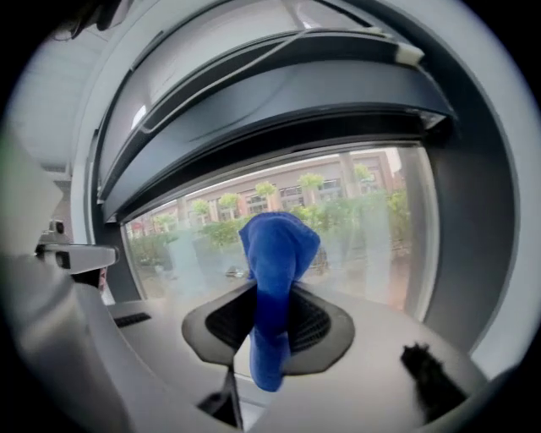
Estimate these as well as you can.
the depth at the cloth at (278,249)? 9cm, roughly.
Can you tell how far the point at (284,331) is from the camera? Maybe 8cm.
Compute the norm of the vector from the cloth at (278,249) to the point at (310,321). roughly 5cm
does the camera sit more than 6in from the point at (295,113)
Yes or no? No.
